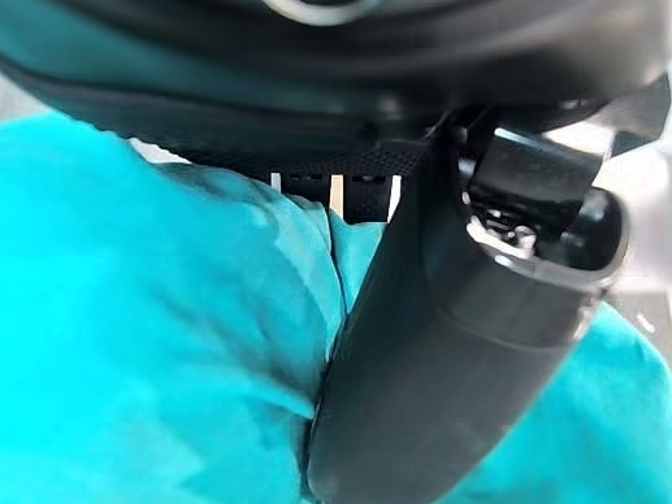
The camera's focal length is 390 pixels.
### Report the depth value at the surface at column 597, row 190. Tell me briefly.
Estimated at 67 mm.

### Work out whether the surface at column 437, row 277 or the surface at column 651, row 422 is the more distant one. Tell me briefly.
Farther: the surface at column 651, row 422

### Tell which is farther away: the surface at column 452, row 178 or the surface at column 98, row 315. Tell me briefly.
The surface at column 98, row 315 is the more distant one.

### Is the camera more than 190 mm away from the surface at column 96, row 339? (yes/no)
No

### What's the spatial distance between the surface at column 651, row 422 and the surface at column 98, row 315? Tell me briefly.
Close to 125 mm.

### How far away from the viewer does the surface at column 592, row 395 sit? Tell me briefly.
94 mm, roughly.

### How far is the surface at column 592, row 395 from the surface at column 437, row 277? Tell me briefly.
It comes to 65 mm.

